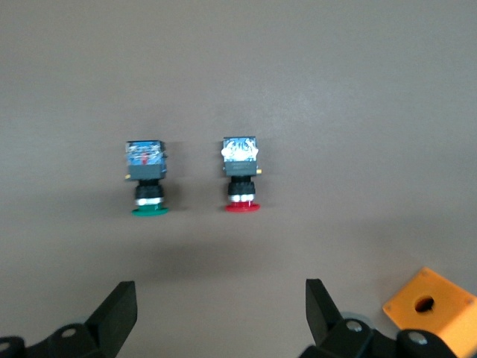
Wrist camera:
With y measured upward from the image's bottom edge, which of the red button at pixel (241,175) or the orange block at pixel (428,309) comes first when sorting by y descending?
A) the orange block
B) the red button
B) the red button
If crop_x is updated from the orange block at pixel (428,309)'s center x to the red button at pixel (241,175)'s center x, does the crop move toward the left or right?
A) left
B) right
A) left
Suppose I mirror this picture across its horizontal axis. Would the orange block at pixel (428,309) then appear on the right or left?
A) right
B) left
A) right
